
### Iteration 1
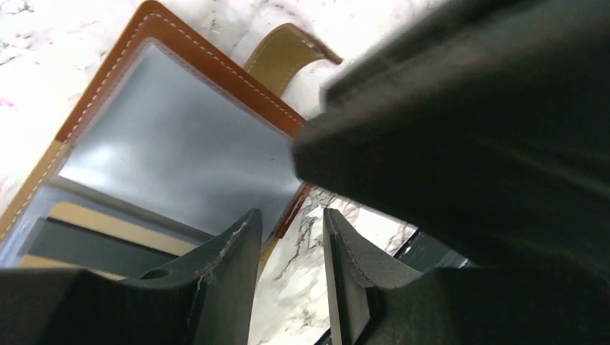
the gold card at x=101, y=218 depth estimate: 4.4 inches

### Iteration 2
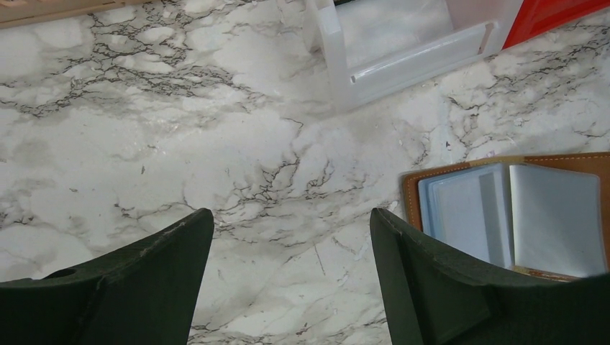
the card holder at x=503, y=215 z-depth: 10.0 inches

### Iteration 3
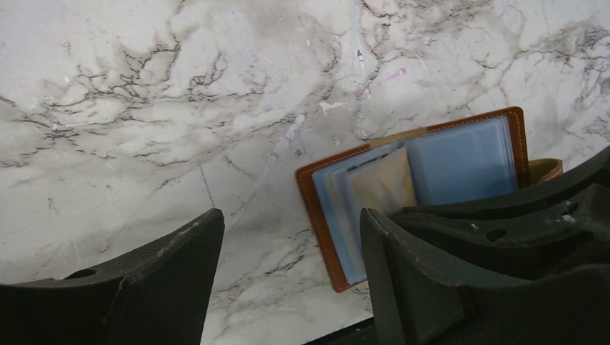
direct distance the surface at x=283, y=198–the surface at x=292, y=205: 0.3 inches
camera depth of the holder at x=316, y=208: 8.8 inches
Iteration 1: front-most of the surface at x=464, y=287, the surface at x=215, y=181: the surface at x=464, y=287
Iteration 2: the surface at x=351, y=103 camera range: 8.3 inches

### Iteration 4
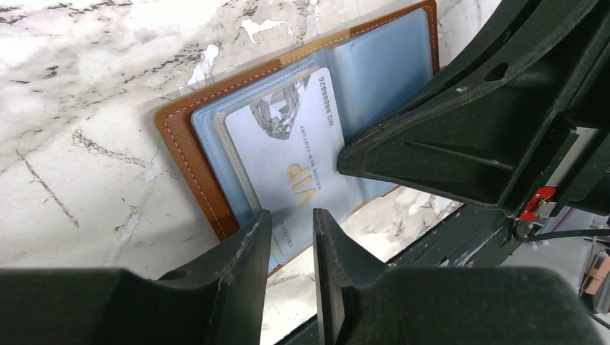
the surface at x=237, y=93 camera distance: 4.9 inches
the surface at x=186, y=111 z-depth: 4.7 inches
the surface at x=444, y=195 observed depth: 6.0 inches
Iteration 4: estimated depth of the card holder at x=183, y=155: 4.8 inches
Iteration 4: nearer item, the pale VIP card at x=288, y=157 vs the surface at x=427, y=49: the pale VIP card at x=288, y=157
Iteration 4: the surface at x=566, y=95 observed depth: 4.5 inches
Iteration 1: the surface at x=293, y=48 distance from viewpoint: 5.7 inches
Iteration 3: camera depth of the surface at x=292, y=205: 8.7 inches
